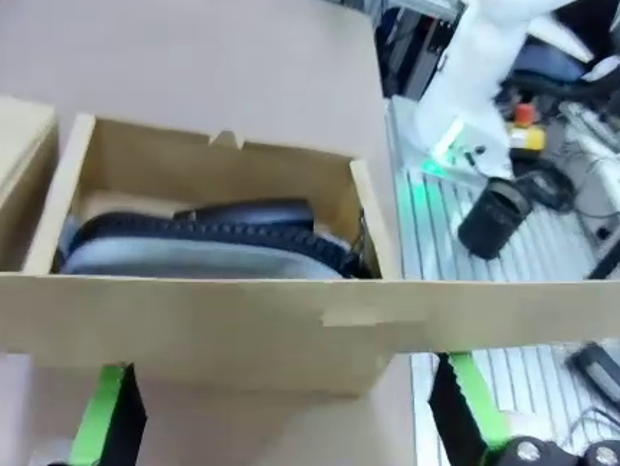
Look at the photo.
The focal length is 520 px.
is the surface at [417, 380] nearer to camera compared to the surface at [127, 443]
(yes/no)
No.
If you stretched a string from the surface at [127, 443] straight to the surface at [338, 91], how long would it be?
639 mm.
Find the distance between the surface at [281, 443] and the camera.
338 mm.
